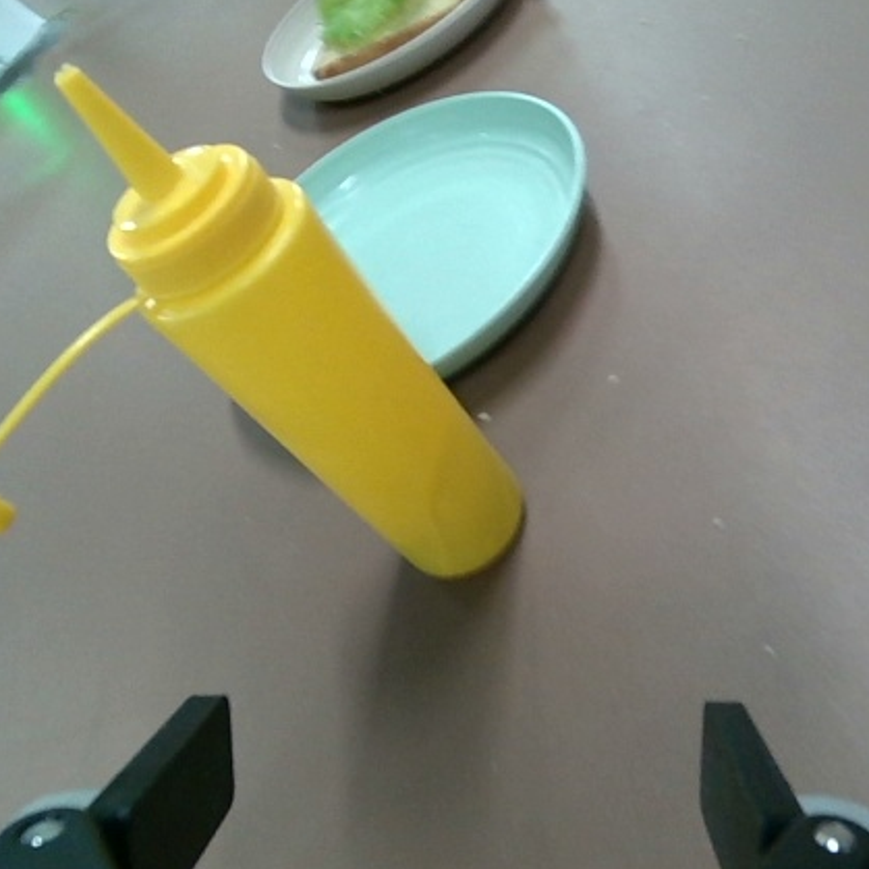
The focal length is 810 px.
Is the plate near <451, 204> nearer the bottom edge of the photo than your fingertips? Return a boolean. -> False.
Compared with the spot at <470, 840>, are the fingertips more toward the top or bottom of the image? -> Top.
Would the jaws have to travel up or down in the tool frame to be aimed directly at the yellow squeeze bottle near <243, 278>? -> Up.
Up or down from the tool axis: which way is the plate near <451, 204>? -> Up.
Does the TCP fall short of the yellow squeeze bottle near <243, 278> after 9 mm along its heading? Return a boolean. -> True
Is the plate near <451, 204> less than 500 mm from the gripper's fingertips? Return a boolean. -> True
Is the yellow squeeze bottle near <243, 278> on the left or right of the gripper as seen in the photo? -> Left.
